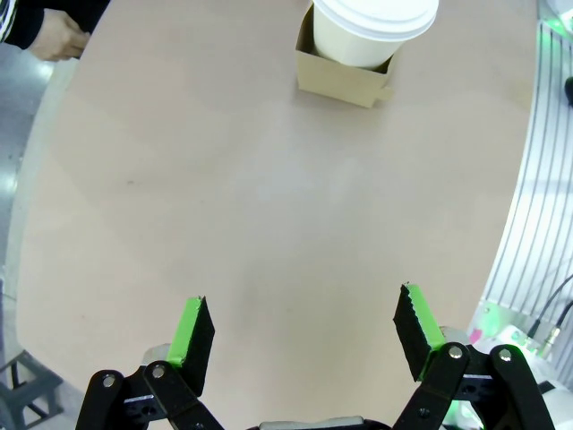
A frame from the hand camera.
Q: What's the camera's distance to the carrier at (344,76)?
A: 278 millimetres
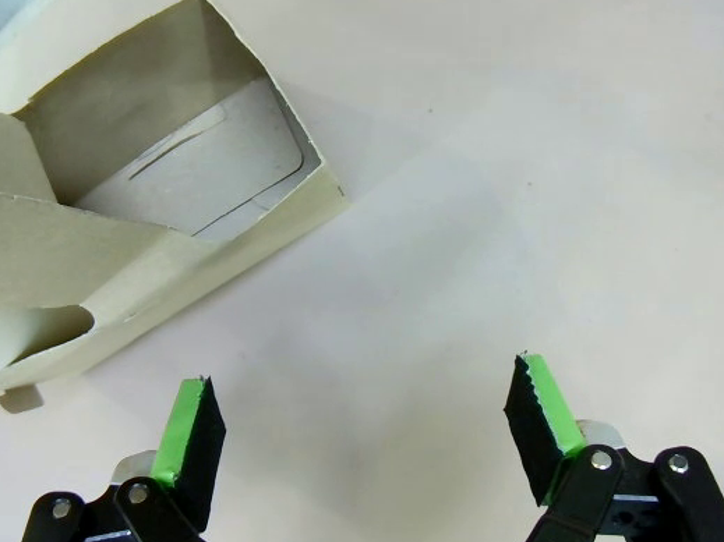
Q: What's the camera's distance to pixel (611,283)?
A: 236 millimetres
